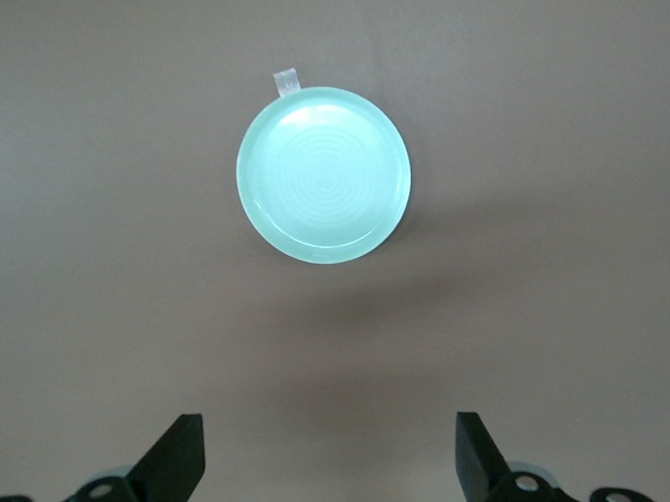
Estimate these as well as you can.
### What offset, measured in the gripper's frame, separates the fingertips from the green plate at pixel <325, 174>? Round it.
0.02 m left, then 0.13 m up, then 0.31 m forward

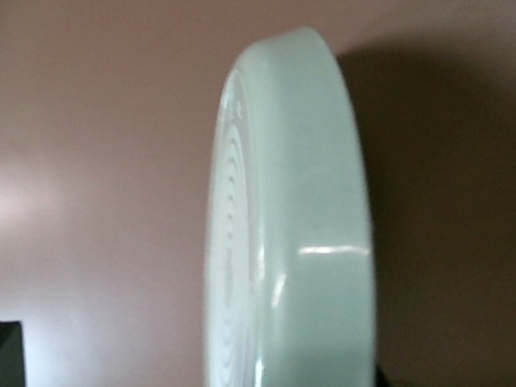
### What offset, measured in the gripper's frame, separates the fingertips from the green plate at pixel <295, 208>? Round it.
0.03 m right, then 0.05 m up, then 0.05 m back

